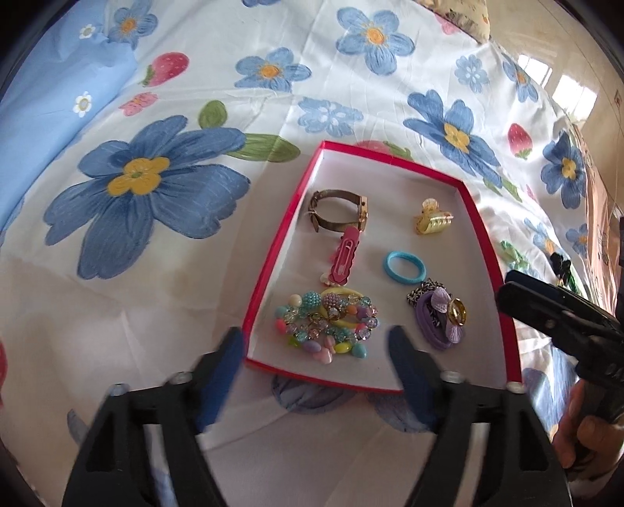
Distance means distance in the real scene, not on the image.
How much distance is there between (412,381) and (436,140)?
0.495 m

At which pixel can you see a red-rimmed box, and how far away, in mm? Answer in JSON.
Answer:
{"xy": [273, 250], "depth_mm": 172}

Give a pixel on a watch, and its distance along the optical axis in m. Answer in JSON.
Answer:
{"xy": [342, 213], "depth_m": 0.245}

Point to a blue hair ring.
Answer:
[405,266]

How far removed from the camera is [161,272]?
165 mm

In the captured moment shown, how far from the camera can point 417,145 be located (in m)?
0.359

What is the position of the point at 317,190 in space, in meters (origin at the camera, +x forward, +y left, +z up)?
(0.260, -0.001, 0.086)

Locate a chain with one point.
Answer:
(435,285)

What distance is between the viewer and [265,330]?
0.154 m

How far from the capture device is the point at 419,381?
0.242ft

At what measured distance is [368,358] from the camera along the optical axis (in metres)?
0.157

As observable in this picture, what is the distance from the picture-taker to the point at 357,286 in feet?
0.629

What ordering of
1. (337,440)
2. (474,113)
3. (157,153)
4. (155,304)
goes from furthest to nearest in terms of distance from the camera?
(474,113) → (157,153) → (155,304) → (337,440)

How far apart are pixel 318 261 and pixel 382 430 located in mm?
139

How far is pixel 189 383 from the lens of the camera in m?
0.069

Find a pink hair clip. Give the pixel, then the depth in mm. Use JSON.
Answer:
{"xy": [342, 258], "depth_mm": 196}

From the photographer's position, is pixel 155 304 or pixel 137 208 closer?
pixel 155 304

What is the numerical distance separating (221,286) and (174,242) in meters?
0.061

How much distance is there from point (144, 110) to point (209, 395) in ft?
1.515

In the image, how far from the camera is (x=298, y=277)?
188 millimetres

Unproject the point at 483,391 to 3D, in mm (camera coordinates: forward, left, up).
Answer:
(62, -59, -44)

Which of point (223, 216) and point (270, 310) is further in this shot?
point (223, 216)
